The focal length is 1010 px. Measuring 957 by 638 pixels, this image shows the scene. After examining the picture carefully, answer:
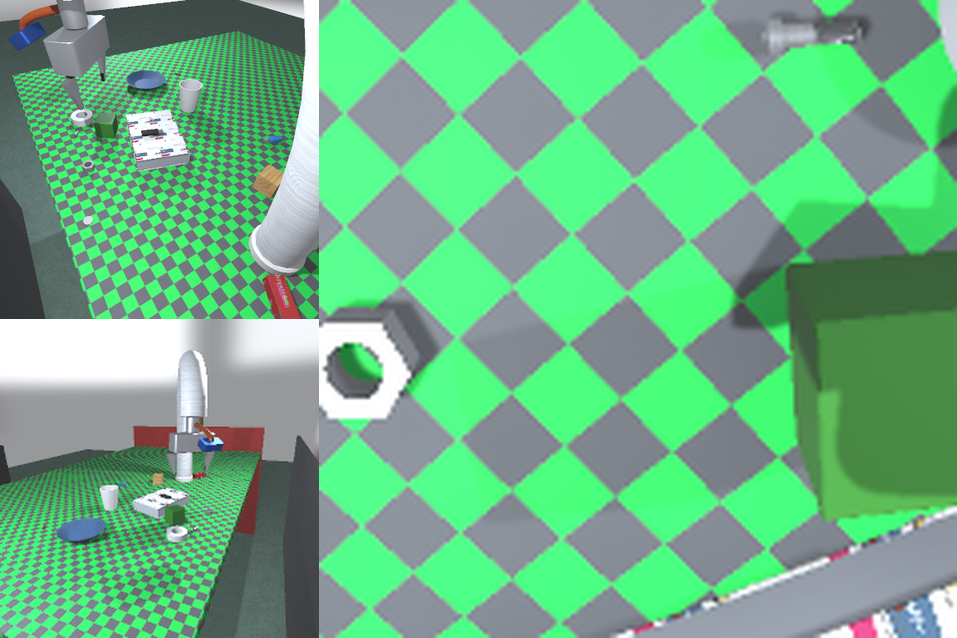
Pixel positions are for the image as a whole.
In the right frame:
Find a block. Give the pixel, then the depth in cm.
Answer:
(907, 380), 21.2 cm

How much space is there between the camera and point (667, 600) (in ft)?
0.939

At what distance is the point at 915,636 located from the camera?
24.9cm

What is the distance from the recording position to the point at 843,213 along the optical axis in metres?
0.250

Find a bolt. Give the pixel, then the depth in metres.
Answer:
(803, 34), 0.229 metres

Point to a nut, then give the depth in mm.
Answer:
(345,384), 258 mm

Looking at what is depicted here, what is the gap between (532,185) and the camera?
0.249 meters

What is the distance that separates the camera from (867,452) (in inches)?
8.58
